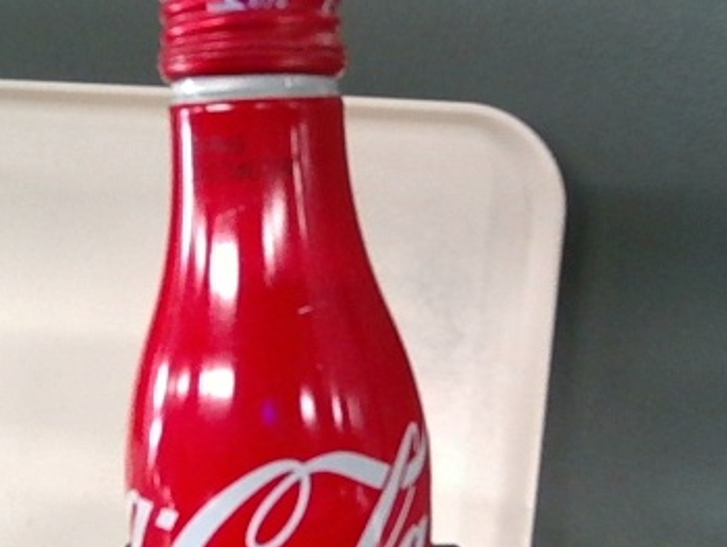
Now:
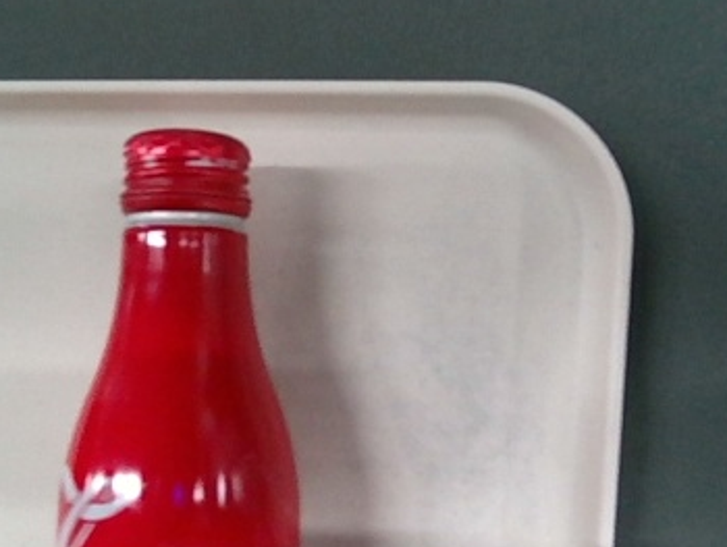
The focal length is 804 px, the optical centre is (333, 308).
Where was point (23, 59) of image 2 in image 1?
[121, 64]
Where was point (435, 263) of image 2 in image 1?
[426, 228]
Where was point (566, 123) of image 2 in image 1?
[522, 133]
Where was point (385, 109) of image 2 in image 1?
[394, 116]
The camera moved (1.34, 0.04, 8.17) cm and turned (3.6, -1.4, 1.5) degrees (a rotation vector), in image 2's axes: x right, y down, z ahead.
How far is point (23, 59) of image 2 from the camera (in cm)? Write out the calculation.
Match in image 1: (121, 64)
Lens distortion: small
Without the rotation = (121, 64) rotated by (-3.6, 1.4, -1.5) degrees = (140, 125)
Parallax in x = 140 − 23 = 117 px
Pixels from centre = 140 − 333 = -193 px
Depth = (focal length × move right − pixels from centre × move ahead) / parallax = (804 × 1.34 − (-193) × 8.17) / 117 = (1077.36 − (-1576.81)) / 117 = 2654.17 / 117 = 22.7 cm
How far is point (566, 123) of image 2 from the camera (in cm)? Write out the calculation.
Match in image 1: (522, 133)
Lens distortion: small
Without the rotation = (522, 133) rotated by (-3.6, 1.4, -1.5) degrees = (537, 179)
Parallax in y = 179 − 123 = 56 px
Pixels from centre = 179 − 308 = -129 px
Depth = (focal length × move down − pixels from centre × move ahead) / parallax = (804 × 0.04 − (-129) × 8.17) / 56 = (32.16 − (-1053.93)) / 56 = 1086.09 / 56 = 19.4 cm
